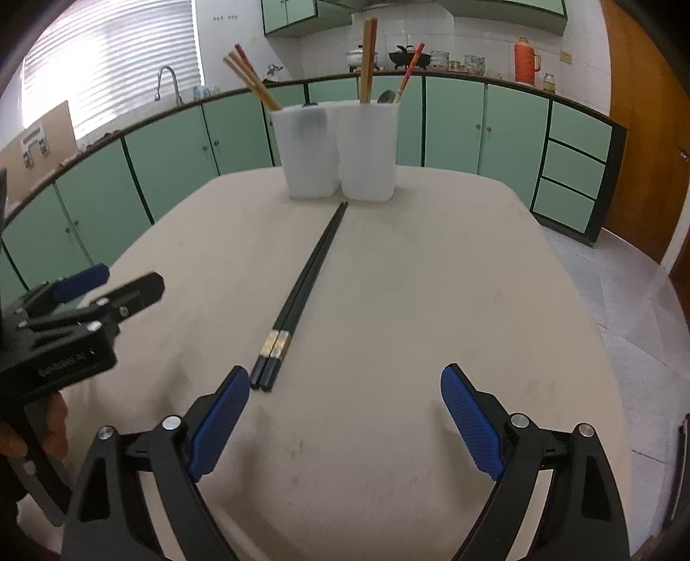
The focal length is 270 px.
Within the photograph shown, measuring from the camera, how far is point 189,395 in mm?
137

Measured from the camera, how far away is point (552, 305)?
165mm

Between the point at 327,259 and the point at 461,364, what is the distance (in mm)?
138

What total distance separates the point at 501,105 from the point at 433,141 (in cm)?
50.0

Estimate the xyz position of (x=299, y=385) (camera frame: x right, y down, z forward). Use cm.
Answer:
(-2.6, 5.2, 14.2)

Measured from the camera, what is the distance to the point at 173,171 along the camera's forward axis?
1117 mm

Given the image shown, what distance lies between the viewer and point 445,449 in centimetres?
10.8

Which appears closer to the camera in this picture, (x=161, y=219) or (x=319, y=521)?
(x=319, y=521)

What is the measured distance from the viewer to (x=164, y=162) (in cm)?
105.1

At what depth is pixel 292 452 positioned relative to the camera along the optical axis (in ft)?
0.371

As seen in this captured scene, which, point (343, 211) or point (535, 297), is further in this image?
point (343, 211)

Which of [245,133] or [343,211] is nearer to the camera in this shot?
[343,211]

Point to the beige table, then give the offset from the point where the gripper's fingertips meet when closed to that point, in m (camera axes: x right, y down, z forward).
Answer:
(431, 281), offset (0.065, -0.046, 0.067)

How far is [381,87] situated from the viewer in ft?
4.183

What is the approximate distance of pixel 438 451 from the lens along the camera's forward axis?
0.107 metres

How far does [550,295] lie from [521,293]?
0.105 feet

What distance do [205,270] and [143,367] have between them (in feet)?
0.370

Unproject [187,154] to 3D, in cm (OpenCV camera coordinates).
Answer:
(-87.6, -77.1, 113.0)
